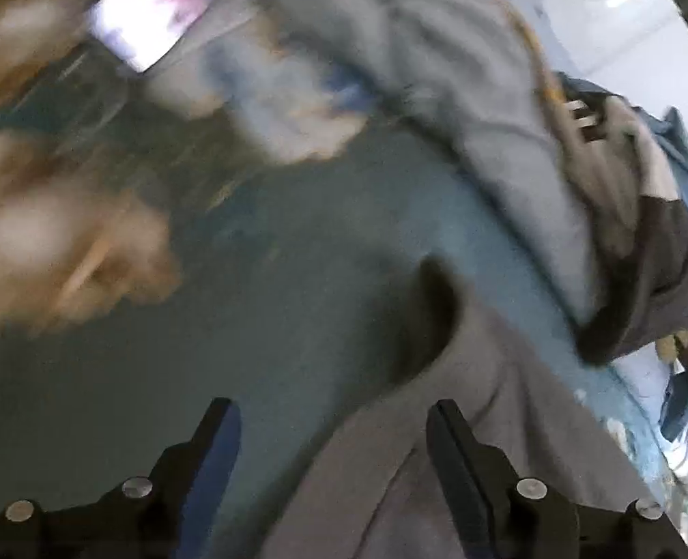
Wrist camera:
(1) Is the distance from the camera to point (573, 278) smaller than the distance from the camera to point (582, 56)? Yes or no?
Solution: Yes.
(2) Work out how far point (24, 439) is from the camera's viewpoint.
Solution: 0.11 m.
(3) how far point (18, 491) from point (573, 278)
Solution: 0.44 m.
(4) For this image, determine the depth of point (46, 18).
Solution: 0.17 m.
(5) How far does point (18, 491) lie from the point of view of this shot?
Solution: 0.10 m.
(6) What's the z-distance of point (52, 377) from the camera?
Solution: 0.13 m.
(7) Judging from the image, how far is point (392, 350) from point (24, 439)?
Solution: 0.19 m.
